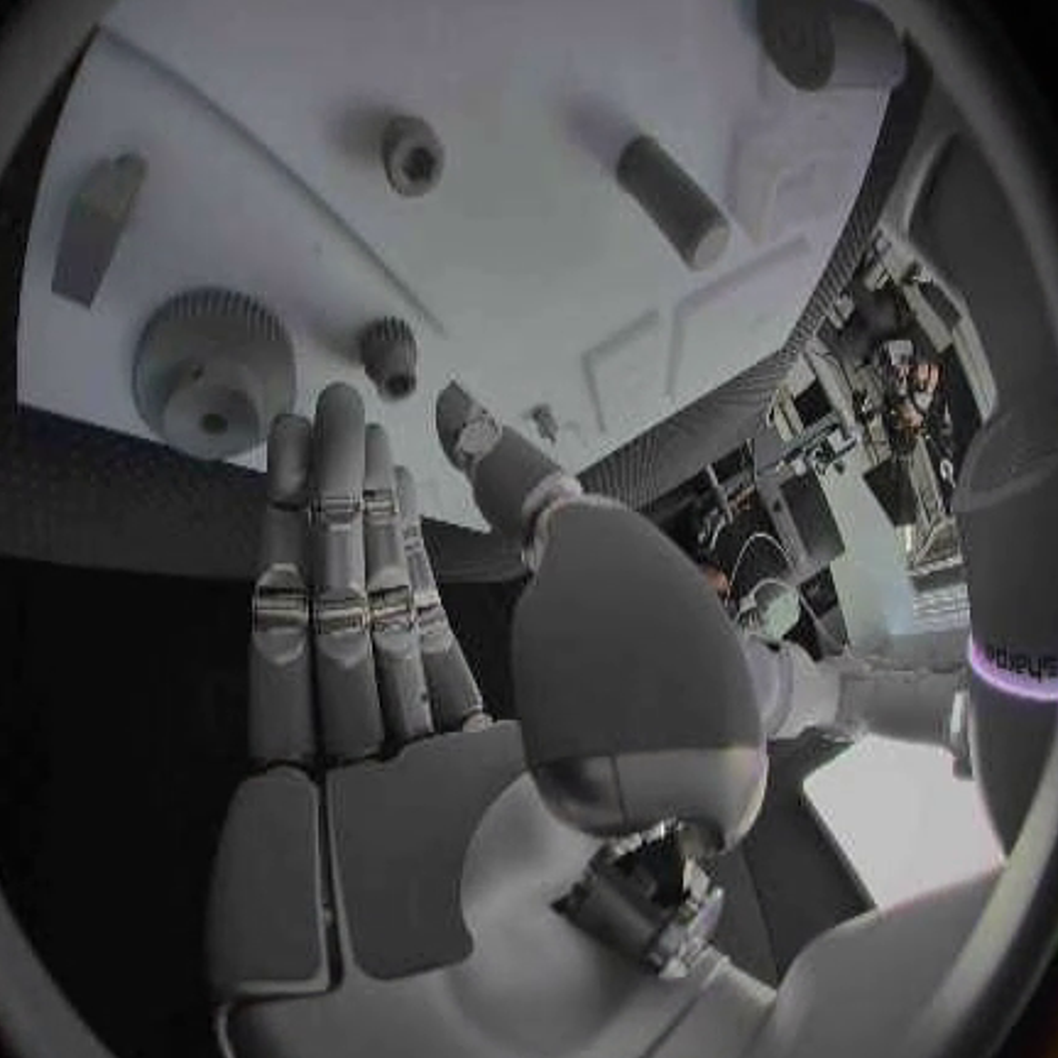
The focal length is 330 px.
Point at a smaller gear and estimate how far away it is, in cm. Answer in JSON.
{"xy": [390, 348], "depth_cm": 11.1}
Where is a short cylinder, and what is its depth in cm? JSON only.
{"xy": [672, 202], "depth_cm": 6.6}
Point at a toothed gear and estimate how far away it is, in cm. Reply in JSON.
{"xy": [209, 383], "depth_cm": 7.1}
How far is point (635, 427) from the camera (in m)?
0.296
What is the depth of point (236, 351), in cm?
7.3
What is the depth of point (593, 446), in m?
0.306
